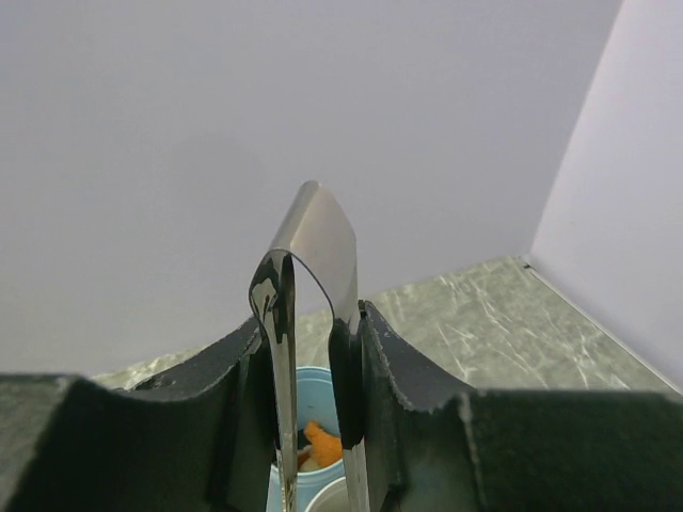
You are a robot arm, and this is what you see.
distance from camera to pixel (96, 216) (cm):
46.3
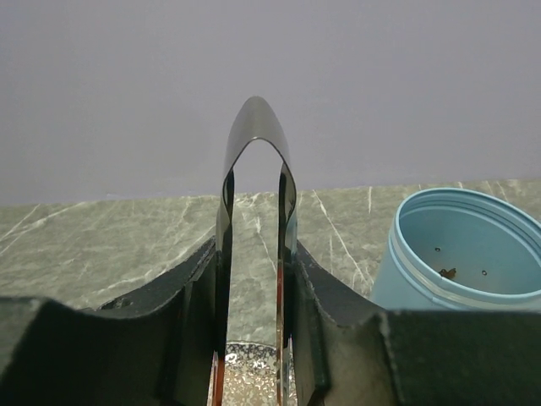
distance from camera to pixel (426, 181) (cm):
53.2
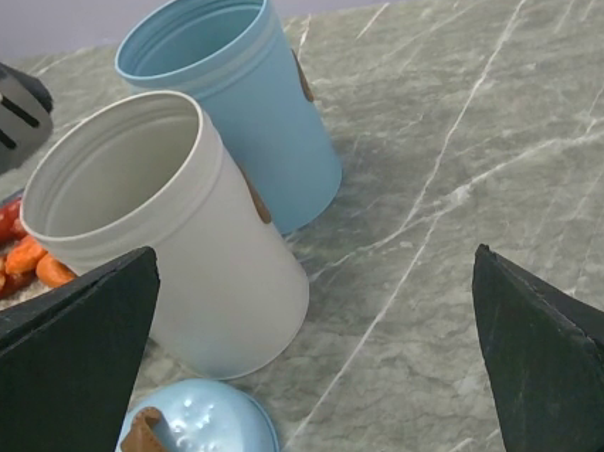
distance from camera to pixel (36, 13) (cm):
77.0
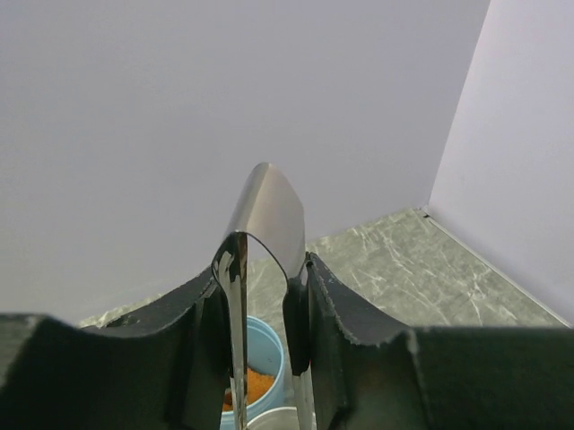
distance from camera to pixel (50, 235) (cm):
47.3
